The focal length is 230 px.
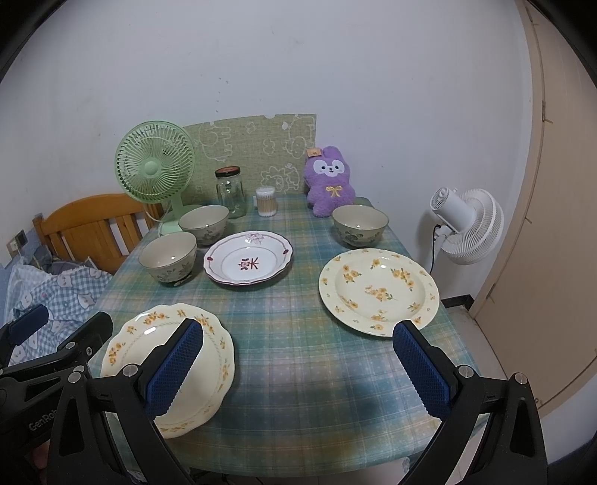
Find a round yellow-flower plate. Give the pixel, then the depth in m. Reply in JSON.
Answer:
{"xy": [379, 291], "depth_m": 0.381}

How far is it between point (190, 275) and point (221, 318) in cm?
14.3

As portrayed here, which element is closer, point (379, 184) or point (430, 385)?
point (430, 385)

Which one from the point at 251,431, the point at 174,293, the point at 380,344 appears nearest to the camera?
the point at 251,431

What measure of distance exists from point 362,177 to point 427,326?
1.821 ft

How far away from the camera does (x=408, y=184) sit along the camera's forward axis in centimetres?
73.7

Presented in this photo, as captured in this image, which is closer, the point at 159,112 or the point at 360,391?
the point at 360,391

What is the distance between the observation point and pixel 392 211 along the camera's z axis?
0.798 m

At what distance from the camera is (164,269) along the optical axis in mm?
349

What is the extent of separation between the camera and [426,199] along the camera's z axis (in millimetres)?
770

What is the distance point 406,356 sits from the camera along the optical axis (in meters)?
0.088

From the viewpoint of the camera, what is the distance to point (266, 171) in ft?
2.288

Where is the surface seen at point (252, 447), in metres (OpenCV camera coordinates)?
(-0.050, 0.215, 0.187)

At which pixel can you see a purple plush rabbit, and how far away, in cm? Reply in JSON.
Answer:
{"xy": [329, 179], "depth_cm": 60.0}

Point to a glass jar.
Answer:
[230,192]

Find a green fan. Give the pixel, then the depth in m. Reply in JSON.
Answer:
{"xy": [155, 168], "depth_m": 0.427}

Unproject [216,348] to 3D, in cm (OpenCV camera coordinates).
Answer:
(-10.9, 12.7, 28.1)

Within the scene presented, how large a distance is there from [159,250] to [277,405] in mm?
373

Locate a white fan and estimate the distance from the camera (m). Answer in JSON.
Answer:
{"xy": [466, 224], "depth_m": 0.602}

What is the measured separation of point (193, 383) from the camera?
243mm

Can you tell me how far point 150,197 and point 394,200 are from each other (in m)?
0.786

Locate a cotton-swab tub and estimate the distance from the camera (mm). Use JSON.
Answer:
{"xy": [266, 202], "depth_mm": 614}

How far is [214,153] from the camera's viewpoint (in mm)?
647
